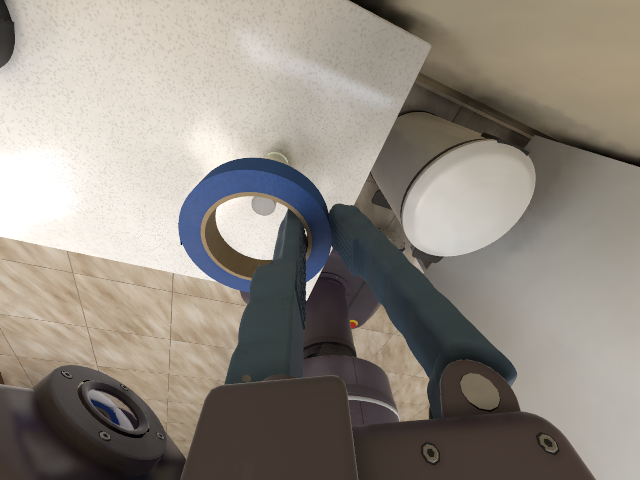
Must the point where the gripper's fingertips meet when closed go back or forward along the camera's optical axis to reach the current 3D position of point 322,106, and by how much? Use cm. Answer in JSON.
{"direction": "forward", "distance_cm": 7.8}

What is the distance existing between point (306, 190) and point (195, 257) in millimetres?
104

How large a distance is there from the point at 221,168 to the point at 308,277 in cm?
10.7

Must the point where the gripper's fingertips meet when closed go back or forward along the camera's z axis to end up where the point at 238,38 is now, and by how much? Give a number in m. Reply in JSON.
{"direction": "forward", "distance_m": 0.041}

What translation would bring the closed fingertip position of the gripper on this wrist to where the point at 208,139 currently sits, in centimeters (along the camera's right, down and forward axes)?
(-12.1, -10.6, 9.3)

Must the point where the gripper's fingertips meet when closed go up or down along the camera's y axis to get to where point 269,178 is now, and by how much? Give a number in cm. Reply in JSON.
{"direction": "up", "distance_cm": 2.5}

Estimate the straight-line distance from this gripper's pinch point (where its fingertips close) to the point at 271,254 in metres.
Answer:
0.212

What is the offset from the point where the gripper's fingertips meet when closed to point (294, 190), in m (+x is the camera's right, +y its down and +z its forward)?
(-0.004, -0.018, -0.040)

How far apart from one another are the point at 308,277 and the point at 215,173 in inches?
4.20

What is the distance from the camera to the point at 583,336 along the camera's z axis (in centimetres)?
43.2

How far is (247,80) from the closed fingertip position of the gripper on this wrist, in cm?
18.0

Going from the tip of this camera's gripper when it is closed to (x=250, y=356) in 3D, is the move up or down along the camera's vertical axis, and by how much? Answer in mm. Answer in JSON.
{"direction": "down", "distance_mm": 57}

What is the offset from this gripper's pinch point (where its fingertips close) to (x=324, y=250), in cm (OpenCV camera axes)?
(1.6, 2.3, -1.0)

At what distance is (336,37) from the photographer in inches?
9.71

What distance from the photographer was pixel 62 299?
3.518 feet

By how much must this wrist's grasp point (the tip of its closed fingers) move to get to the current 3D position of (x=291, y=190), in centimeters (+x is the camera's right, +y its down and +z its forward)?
(-0.6, -1.8, -4.0)

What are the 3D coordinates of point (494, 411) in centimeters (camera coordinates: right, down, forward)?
(5.3, 5.2, 7.5)

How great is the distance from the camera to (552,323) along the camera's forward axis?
18.87 inches

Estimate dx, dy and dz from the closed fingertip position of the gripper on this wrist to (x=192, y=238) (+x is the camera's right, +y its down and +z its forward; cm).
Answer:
(-8.1, 1.3, -2.1)

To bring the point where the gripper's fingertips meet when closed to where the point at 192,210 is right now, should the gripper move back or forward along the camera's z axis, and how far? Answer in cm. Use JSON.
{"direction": "back", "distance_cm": 3.4}
